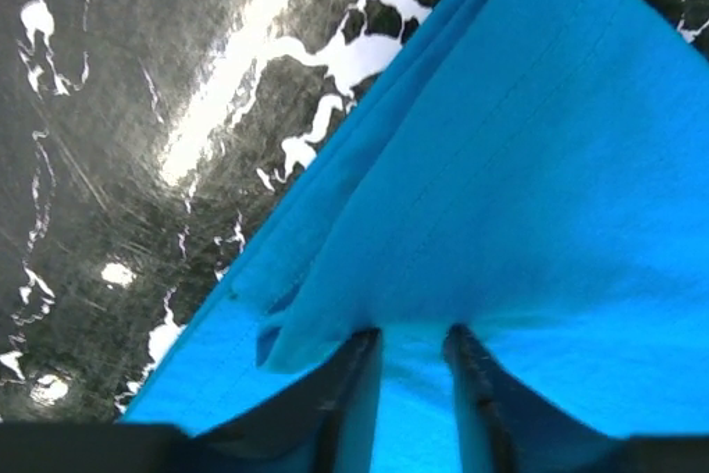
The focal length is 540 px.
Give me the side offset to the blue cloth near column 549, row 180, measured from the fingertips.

Maybe 1.2 inches right.

